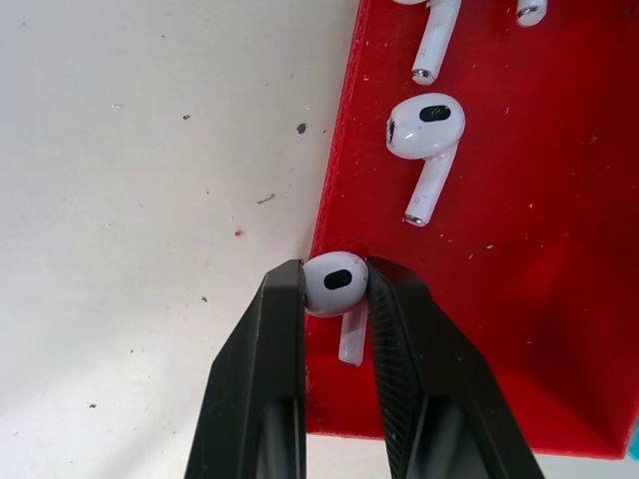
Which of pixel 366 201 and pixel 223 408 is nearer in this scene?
pixel 223 408

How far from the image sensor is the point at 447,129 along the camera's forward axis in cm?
9.2

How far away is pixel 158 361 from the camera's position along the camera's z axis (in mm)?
119

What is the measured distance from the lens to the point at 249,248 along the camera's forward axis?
0.368 ft

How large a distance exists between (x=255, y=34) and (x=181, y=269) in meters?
0.07

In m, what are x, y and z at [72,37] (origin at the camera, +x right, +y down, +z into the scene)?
(-0.060, -0.051, 0.097)

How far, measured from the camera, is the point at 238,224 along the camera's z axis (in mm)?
110

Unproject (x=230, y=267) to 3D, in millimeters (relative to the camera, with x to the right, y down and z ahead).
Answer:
(-24, 8, 113)

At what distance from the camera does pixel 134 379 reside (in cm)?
12.0

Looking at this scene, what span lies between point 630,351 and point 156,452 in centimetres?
13.8

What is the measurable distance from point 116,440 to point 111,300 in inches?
1.86

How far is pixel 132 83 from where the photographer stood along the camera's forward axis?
0.10m

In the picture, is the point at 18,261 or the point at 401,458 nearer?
the point at 401,458

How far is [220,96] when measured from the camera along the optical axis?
10.3 cm

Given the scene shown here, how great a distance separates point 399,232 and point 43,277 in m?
0.10

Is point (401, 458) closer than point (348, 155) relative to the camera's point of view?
Yes

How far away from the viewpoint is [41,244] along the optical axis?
0.11 meters

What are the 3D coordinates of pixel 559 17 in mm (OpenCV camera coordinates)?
(62, -56, 98)

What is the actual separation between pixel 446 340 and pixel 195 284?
0.07 metres

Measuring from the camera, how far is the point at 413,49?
0.323 ft
